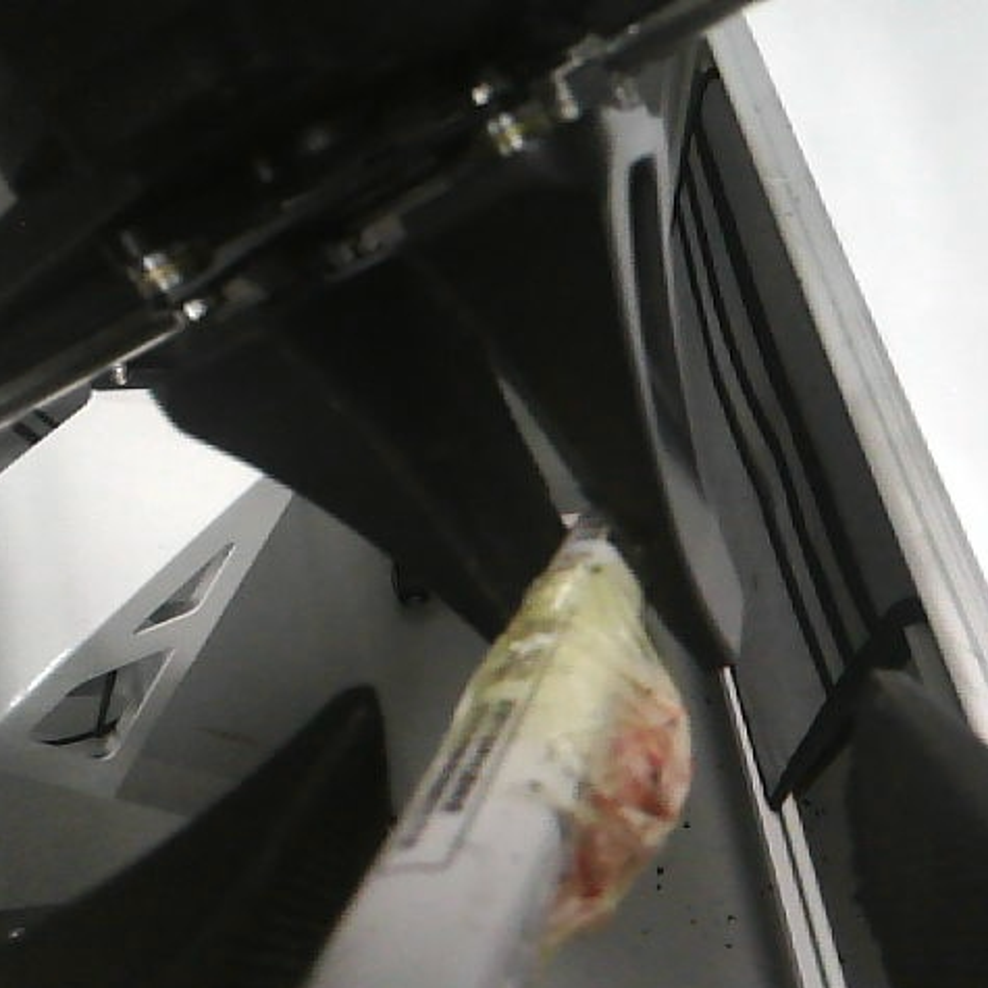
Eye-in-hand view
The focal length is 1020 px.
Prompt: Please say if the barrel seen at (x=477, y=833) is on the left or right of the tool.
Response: left

